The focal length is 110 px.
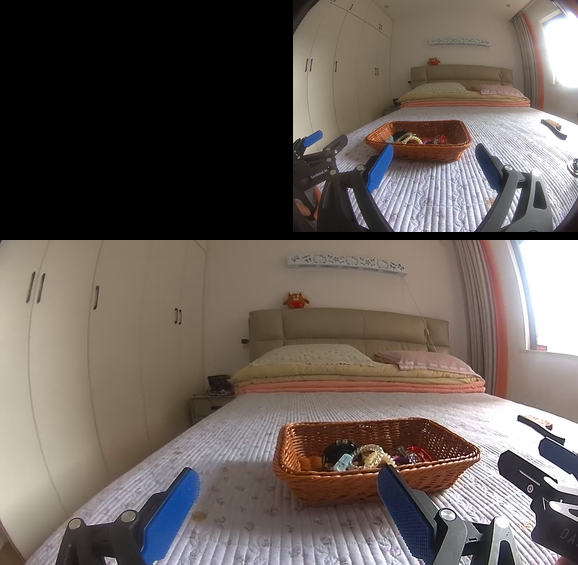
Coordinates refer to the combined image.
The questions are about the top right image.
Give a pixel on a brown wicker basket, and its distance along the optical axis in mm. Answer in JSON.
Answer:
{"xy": [428, 153], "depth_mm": 242}

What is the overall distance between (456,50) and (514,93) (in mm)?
1270

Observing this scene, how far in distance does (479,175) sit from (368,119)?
162.9 centimetres

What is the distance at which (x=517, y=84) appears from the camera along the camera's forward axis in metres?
1.699

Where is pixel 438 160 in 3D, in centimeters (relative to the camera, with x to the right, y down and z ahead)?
(0.9, 11.1, 26.1)

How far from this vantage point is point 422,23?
1.672 meters

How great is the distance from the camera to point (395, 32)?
5.807 feet

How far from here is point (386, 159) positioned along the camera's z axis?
9.3 centimetres

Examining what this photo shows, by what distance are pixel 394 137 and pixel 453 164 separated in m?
0.193

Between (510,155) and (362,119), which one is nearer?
(510,155)

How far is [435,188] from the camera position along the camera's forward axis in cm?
17.8

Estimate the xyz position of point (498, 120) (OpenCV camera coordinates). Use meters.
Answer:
(0.393, 0.024, 0.606)

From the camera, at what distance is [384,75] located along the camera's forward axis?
178.5 centimetres

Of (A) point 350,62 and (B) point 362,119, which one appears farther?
(B) point 362,119

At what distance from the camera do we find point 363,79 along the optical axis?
1.268 m

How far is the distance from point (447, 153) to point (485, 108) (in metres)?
0.950

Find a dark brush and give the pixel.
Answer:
[553, 128]

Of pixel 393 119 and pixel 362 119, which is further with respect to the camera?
pixel 362 119

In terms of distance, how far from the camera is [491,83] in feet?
5.350
